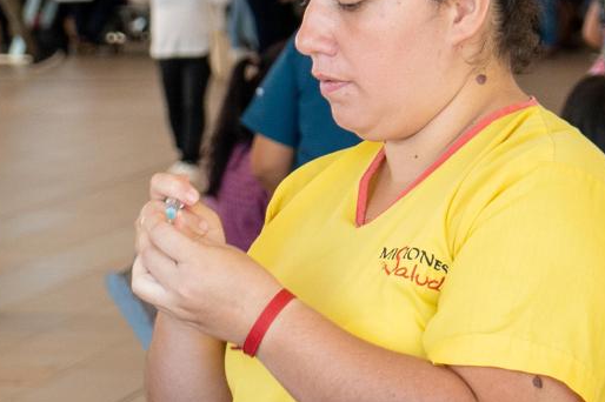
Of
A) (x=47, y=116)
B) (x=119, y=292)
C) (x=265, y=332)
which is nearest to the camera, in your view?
(x=265, y=332)

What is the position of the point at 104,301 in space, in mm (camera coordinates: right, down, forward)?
(-790, 401, 7123)

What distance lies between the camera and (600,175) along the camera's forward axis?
1.50 m

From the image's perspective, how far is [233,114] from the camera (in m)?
4.12

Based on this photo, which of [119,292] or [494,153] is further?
[119,292]

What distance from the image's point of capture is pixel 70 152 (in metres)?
11.2

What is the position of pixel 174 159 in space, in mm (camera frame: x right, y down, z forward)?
(-769, -252, 10740)

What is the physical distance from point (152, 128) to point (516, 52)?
10.7 meters

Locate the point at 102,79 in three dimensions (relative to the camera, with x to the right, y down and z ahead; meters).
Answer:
(-1.76, -1.07, 15.69)

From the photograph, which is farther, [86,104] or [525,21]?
[86,104]

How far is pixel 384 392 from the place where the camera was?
1414 mm

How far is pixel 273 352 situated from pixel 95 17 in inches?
671

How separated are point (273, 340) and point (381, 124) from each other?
245 millimetres

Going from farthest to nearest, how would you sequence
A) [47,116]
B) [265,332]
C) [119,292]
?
[47,116], [119,292], [265,332]

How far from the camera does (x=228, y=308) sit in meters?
1.44

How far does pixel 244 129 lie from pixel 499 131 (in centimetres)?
256

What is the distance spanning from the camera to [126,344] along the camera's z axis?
21.2 feet

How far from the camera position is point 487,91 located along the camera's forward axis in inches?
62.8

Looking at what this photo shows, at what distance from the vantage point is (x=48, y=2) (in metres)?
17.9

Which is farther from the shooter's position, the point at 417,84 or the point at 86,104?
the point at 86,104

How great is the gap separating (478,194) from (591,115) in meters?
2.03

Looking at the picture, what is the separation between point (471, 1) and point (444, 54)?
0.05 metres

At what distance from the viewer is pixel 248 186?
4.04 m
